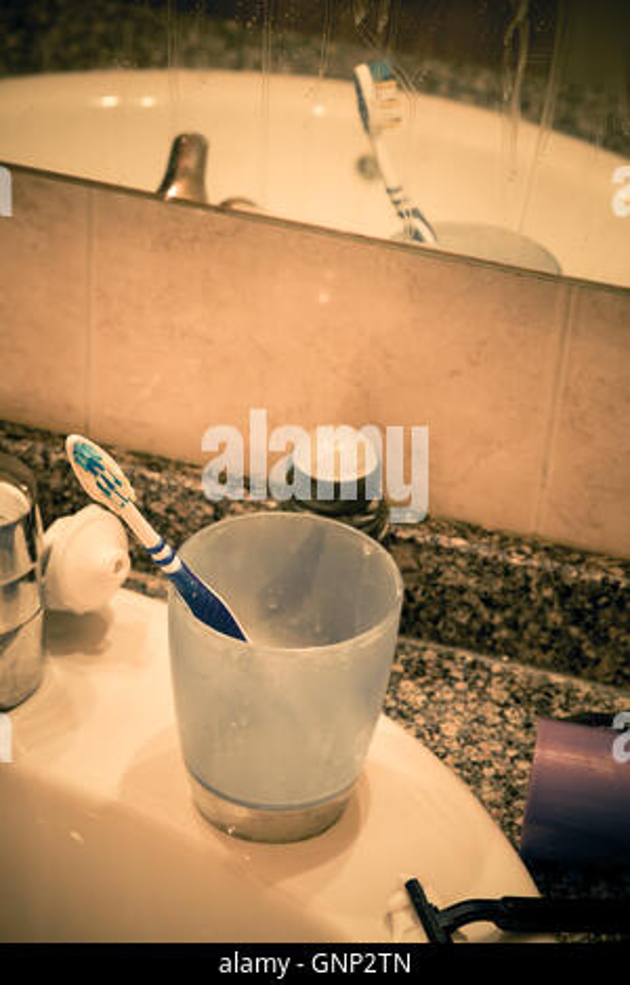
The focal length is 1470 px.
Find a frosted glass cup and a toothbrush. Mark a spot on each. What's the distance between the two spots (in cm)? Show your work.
Frosted glass cup: at (286, 668), depth ≈ 52.9 cm
Toothbrush: at (148, 536), depth ≈ 54.8 cm
Offset in the image plane ≈ 7.0 cm
Depth offset = 54.8 - 52.9 = 1.9 cm
Straight-line distance = sqrt(offset in the image plane^2 + depth offset^2) = sqrt(7.0^2 + 1.9^2) = 7.3 cm
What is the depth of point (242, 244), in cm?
67.1
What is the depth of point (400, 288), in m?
0.66
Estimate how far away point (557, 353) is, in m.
0.65
